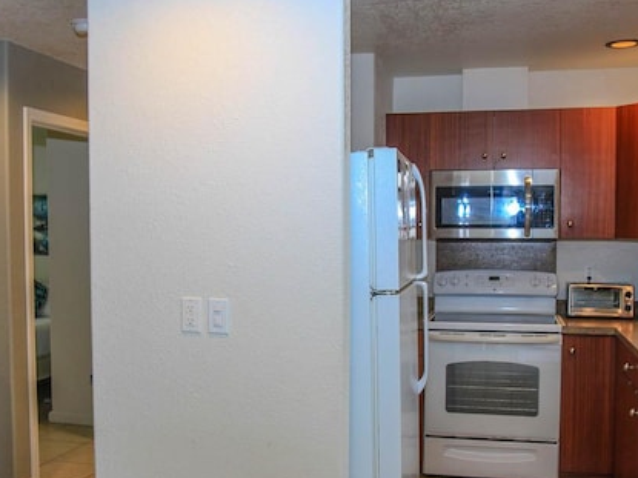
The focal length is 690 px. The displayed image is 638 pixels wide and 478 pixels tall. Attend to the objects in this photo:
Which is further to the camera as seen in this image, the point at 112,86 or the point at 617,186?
the point at 617,186

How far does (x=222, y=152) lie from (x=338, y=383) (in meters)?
0.79

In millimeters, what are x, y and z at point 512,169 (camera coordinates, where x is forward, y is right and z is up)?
(4082, 1143, 406)

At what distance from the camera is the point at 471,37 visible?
11.9ft

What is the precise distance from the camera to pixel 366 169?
7.55 ft

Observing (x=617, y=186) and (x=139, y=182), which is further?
(x=617, y=186)

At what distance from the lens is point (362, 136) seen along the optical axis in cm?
387

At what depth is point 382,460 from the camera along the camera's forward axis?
2.34 metres

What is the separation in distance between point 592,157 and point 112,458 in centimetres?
309

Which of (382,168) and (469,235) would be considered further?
(469,235)

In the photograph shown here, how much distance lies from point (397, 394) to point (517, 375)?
167cm

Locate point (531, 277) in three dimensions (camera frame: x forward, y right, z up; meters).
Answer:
(4.21, 1.30, -0.24)

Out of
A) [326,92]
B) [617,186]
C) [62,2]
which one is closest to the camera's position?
[326,92]

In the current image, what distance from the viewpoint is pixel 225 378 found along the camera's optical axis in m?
2.16

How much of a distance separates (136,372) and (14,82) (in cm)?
214

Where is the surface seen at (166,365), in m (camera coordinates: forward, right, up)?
(2.22, -0.49, -0.41)

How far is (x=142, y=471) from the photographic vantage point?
225 centimetres

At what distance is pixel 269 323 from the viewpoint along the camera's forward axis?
6.91 ft

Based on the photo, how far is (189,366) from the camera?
7.21 ft

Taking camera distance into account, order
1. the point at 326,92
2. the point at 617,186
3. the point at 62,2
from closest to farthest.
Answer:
the point at 326,92 < the point at 62,2 < the point at 617,186

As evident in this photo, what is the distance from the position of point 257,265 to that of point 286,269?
10 centimetres

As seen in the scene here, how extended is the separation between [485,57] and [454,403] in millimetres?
2005

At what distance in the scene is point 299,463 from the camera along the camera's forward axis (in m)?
2.08
